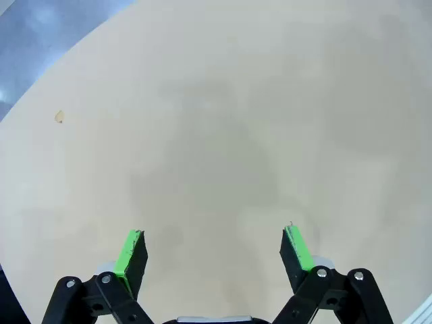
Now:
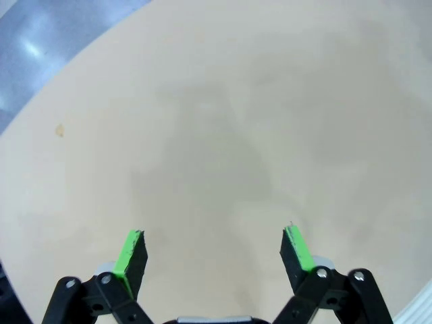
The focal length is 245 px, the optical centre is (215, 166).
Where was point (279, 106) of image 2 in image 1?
[289, 99]
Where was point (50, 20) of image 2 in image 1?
[52, 12]
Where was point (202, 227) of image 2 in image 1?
[207, 223]
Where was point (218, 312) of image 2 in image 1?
[221, 313]
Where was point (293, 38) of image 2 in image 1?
[305, 30]
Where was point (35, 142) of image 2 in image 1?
[32, 131]
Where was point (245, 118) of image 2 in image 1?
[254, 110]
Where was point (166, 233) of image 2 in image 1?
[168, 229]
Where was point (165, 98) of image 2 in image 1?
[170, 87]
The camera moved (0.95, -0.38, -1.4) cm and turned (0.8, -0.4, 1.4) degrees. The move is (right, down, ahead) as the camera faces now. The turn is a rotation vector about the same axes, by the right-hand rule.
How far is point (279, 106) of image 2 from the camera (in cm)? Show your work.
Same point in image 1: (289, 99)
Lens distortion: too large to triangulate
Depth by eye ≈ 27.4 cm
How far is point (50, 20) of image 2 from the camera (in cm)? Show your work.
Same point in image 1: (52, 12)
Lens distortion: too large to triangulate
Depth by eye ≈ 146.2 cm
